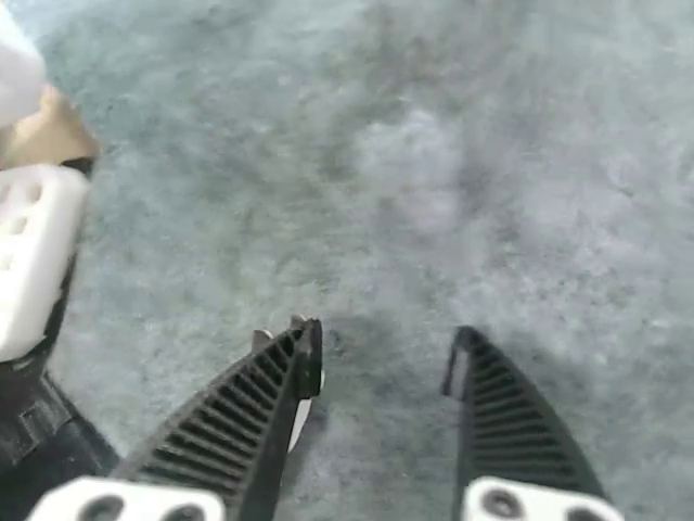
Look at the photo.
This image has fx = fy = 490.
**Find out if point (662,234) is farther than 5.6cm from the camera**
yep

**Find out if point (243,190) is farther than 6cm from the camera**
yep

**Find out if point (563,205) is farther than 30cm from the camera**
nope

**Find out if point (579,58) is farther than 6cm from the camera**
yep

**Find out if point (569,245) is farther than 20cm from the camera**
nope

